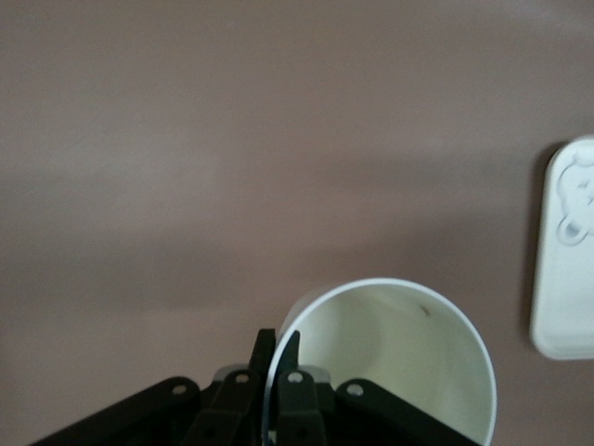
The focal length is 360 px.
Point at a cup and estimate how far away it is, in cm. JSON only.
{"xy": [391, 332], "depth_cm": 19.1}
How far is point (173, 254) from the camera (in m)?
0.344
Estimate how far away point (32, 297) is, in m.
0.344
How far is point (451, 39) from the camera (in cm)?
32.6
